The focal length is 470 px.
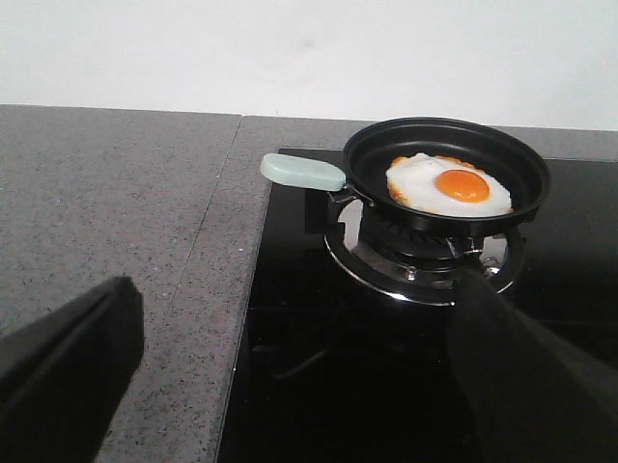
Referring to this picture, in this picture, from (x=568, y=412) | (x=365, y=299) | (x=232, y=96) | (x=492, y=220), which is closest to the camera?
(x=568, y=412)

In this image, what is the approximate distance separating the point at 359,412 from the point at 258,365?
7.5cm

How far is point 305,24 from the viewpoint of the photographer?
0.599 metres

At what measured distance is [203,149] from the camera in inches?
23.00

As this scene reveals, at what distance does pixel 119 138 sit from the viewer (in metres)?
0.603

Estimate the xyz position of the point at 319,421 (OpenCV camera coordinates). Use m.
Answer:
(0.006, 0.130, 0.294)

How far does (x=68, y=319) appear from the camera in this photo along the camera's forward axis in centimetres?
8.0

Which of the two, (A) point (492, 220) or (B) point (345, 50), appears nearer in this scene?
(A) point (492, 220)

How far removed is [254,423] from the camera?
29.1 centimetres

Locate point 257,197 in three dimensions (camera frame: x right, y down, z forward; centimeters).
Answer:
(-5.6, -1.4, 50.3)

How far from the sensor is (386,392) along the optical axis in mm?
311

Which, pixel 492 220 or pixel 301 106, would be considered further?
pixel 301 106

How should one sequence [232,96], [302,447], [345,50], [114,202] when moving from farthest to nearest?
[232,96] > [345,50] > [114,202] > [302,447]

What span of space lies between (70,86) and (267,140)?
0.291 meters

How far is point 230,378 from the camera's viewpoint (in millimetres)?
319

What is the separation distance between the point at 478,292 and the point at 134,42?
0.630 meters

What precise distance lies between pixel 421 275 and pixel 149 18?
46.7 cm

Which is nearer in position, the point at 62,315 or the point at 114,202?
the point at 62,315

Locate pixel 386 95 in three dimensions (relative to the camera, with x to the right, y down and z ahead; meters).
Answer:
(0.105, -0.156, 0.650)

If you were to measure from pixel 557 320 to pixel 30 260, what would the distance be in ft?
1.427

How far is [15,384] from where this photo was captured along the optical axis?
2.60 inches

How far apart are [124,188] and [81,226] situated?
7.0 cm

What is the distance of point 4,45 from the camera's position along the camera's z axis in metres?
0.628
